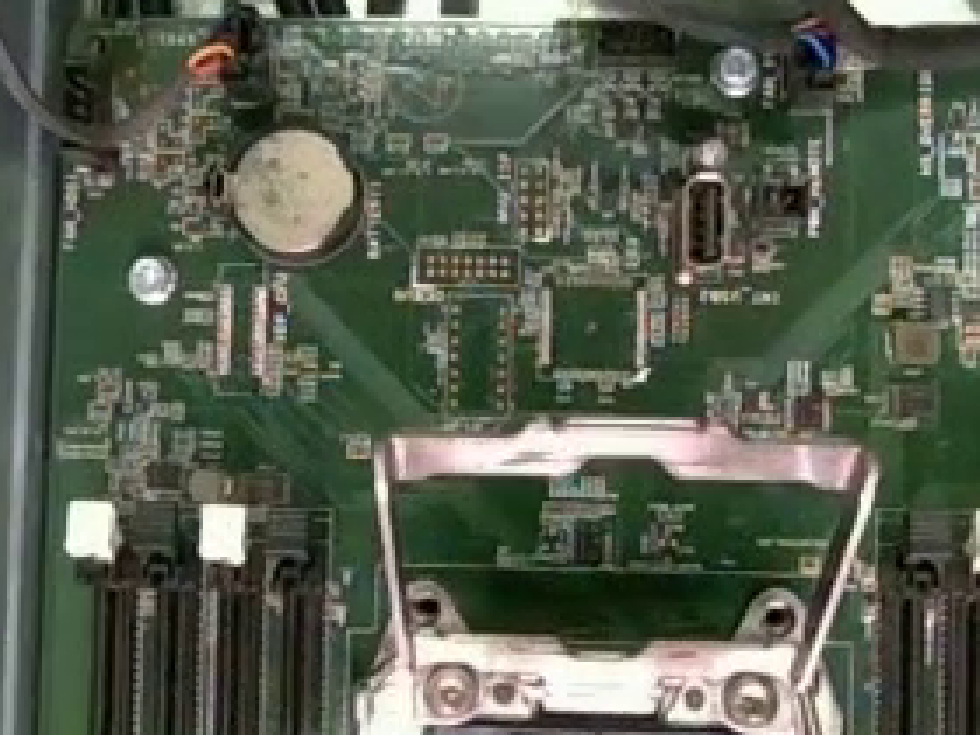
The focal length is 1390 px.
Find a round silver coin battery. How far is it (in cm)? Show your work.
Location: (292, 183)
Edge pixels: (248, 147), (342, 241)
Size in pixels = √((342 - 248)² + (241 - 147)²) = 133 px
Real size ≈ 2.2 cm
Distance from the camera = focal length × real size / size in pixels = 1390 × 2.2 / 133 = 23.0 cm
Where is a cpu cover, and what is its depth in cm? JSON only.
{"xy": [624, 449], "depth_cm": 21.7}
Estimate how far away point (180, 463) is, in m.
0.23
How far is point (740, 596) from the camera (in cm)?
22.0
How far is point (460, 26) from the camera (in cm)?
22.8
